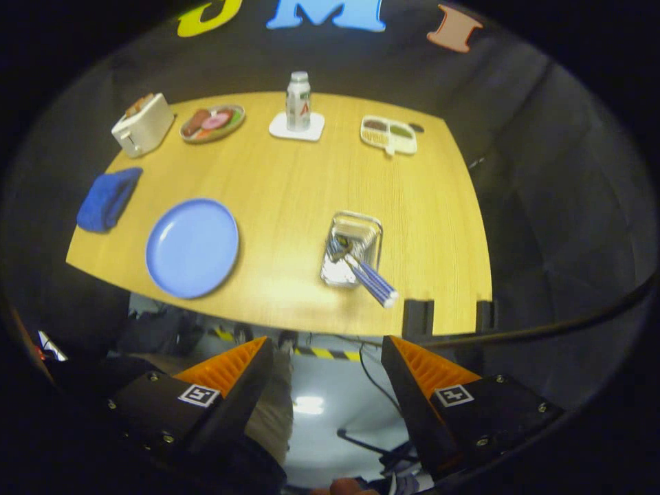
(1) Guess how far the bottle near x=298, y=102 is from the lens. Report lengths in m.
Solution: 0.359 m.
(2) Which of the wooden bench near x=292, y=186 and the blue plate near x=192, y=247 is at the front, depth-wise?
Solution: The blue plate.
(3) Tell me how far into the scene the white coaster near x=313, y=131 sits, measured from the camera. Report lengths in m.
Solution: 0.497 m.
